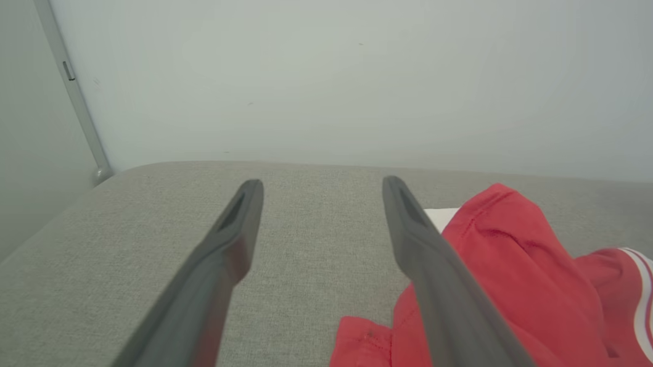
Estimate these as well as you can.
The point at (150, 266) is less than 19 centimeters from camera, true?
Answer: no
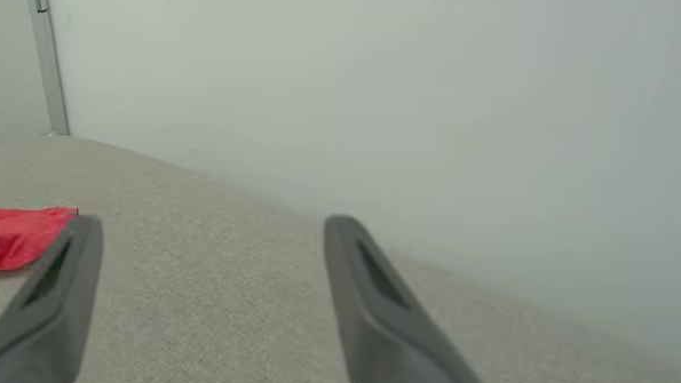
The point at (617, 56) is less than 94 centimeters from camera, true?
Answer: yes
